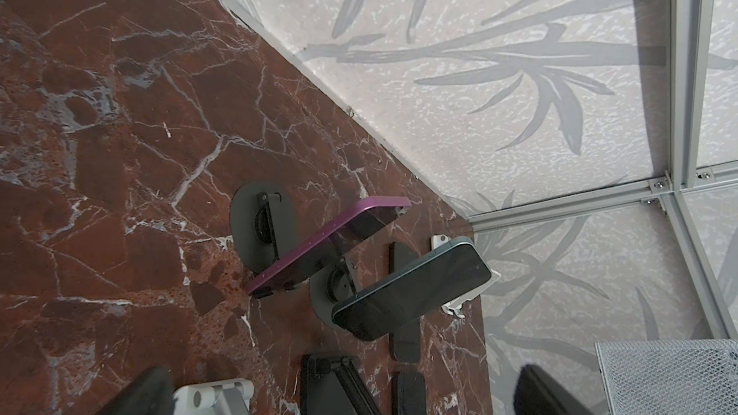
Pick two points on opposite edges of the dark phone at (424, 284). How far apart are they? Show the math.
True span: about 14.5 cm
Opposite edges: (344, 328), (479, 255)
Span in the image = sqrt((479 - 344)^2 + (328 - 255)^2) = 153 px
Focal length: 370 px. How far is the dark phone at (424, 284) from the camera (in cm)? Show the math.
Distance from the camera = focal length * true span / span in the image = 370 * 14.5 / 153 = 35.1 cm
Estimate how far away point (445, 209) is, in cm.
74.8
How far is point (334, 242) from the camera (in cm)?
28.6
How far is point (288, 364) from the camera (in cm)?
34.2
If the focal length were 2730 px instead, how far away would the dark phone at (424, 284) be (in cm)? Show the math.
Distance from the camera = focal length * true span / span in the image = 2730 * 14.5 / 153 = 258.7 cm
